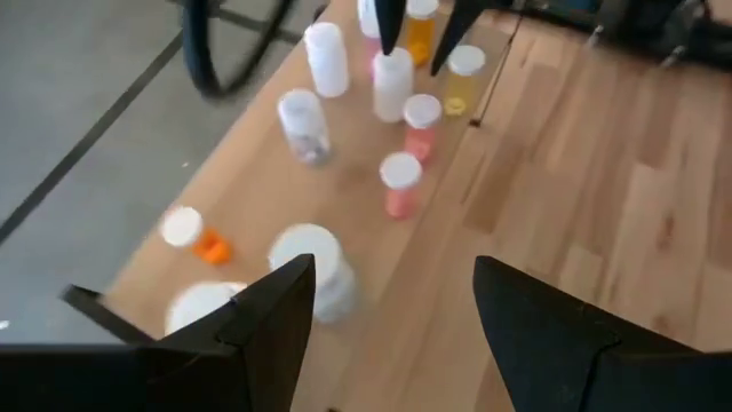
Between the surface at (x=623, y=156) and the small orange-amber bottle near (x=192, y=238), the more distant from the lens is the surface at (x=623, y=156).
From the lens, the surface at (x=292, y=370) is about 8.3 cm away.
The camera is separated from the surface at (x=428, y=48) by 36.1 cm.
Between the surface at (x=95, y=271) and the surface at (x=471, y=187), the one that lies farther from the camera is the surface at (x=95, y=271).
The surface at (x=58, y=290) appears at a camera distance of 130.9 cm.
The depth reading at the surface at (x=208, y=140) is 153.9 cm.
